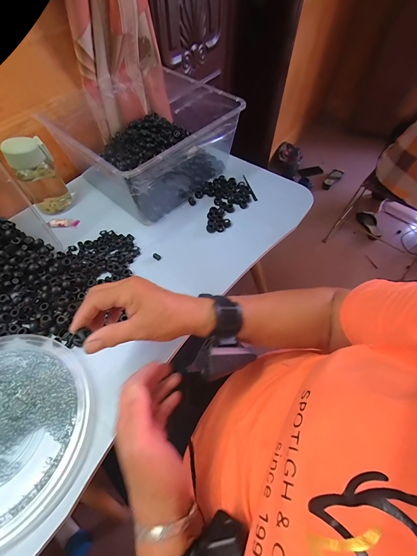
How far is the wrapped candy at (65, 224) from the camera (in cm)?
53.3
